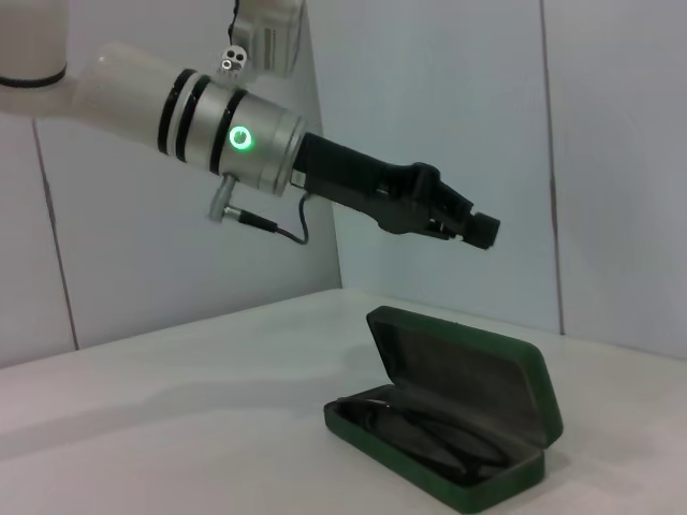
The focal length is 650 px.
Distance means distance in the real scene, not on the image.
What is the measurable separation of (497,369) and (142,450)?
26.0cm

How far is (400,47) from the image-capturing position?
751 mm

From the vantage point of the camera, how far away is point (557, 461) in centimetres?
39.5

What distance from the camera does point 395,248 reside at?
835 millimetres

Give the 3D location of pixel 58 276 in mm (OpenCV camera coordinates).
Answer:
(-335, 20, 752)

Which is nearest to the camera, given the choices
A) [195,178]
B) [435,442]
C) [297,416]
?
[435,442]

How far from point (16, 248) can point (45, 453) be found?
1.063ft

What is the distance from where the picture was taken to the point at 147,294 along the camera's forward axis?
2.670 ft

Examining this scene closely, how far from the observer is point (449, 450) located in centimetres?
38.8

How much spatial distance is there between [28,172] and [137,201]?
0.404 ft

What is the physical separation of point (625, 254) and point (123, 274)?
0.56 metres

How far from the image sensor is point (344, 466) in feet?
1.36

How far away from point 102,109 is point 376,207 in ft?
0.55

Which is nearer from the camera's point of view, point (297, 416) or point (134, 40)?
point (297, 416)

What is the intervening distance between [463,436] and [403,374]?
0.280ft

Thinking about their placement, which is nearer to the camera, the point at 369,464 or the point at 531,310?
the point at 369,464

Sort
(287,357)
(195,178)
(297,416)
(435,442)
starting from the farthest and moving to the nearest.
(195,178) > (287,357) > (297,416) > (435,442)

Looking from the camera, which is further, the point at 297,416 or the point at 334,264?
the point at 334,264

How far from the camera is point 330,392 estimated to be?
1.783 ft

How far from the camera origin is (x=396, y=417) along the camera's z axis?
435mm

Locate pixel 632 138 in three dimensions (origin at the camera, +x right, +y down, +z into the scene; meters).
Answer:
(0.228, -0.097, 0.530)

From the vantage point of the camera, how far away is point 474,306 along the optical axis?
729 millimetres

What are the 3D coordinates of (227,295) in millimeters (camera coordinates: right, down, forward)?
(-167, 49, 878)
